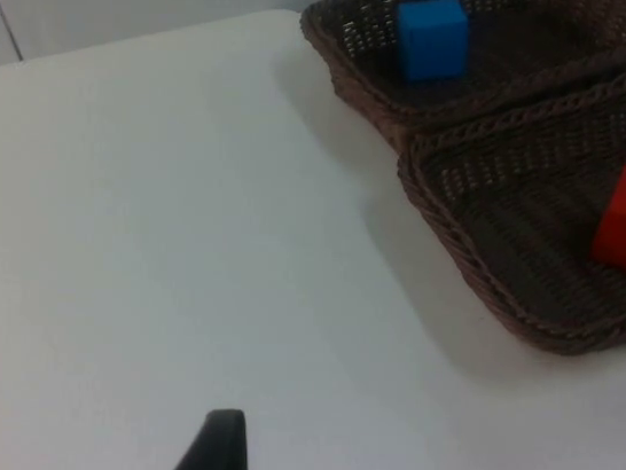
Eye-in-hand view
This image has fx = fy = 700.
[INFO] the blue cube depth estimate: 587 millimeters.
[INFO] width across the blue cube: 56 millimeters.
